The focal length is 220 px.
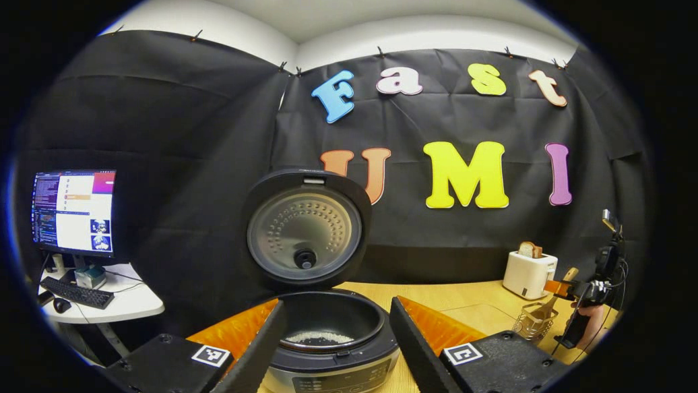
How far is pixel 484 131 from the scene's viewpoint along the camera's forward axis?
0.665 metres

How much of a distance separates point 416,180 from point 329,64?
0.885 meters

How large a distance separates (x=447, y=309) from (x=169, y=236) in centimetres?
102.7

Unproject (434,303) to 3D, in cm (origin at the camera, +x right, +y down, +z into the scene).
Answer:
(26.5, 36.4, 53.9)

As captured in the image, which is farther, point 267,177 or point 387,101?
point 387,101

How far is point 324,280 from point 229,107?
36.97 inches

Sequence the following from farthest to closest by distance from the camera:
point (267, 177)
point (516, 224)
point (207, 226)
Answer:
point (207, 226), point (516, 224), point (267, 177)

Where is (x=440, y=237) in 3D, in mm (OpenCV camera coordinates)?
(333, 163, 708)

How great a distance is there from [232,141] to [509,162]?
1137mm

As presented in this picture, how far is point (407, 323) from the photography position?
98 millimetres

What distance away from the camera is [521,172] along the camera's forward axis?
0.599m

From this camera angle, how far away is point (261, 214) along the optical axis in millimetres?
282

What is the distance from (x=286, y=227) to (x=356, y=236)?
4.65 inches

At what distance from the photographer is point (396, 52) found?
84.4 cm

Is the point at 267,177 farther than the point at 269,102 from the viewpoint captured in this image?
No

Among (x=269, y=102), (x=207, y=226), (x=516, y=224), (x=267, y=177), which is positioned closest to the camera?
(x=267, y=177)

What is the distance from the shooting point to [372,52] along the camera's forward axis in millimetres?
923

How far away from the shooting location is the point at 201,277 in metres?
0.684

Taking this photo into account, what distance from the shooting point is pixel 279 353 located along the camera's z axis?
0.550ft

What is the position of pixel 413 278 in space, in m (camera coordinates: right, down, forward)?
(0.251, 0.351, 0.741)

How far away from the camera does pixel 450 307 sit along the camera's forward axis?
19.84 inches

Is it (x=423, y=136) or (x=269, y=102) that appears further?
(x=269, y=102)

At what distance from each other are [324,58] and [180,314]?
1713mm
